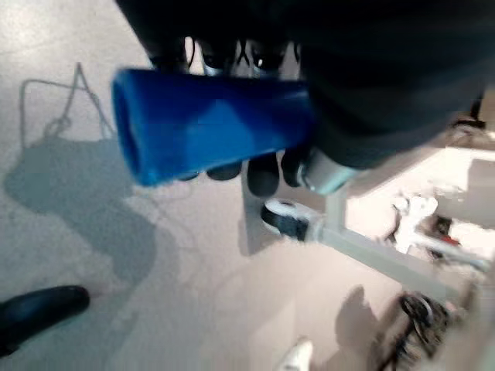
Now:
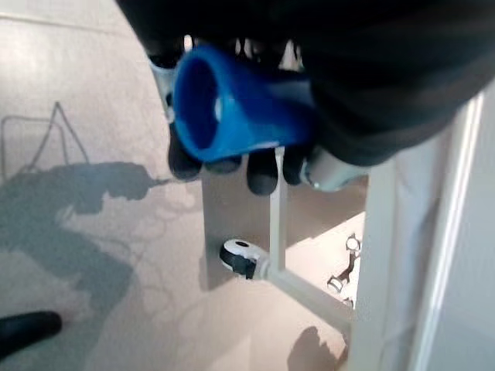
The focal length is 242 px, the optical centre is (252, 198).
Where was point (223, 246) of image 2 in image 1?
[265, 206]
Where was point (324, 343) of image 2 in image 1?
[367, 304]
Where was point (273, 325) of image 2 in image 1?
[317, 290]
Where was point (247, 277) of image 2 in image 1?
[298, 239]
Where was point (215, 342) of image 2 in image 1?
[258, 309]
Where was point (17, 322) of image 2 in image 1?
[35, 300]
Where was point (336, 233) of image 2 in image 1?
[385, 188]
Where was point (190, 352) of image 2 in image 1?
[233, 321]
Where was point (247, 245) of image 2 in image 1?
[293, 204]
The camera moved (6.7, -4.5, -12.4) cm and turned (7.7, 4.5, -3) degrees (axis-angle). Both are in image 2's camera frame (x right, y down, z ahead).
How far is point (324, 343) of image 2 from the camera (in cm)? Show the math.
In image 1: (367, 304)
Lens distortion: small
Without the rotation = (367, 304) rotated by (-7.7, -4.5, 3) degrees = (345, 347)
Parallax in x = 345 - 324 = 21 px
Pixels from centre = 345 - 252 = 93 px
Depth = (focal length × move right - pixels from centre × move ahead) / parallax = (242 × 6.7 - 93 × (-12.4)) / 21 = (1621.4 - (-1153.2)) / 21 = 2774.6 / 21 = 132.1 cm
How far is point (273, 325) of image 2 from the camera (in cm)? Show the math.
In image 1: (317, 290)
Lens distortion: small
Without the rotation = (317, 290) rotated by (-7.7, -4.5, 3) degrees = (294, 330)
Parallax in x = 294 - 273 = 21 px
Pixels from centre = 294 - 252 = 42 px
Depth = (focal length × move right - pixels from centre × move ahead) / parallax = (242 × 6.7 - 42 × (-12.4)) / 21 = (1621.4 - (-520.8)) / 21 = 2142.2 / 21 = 102.0 cm
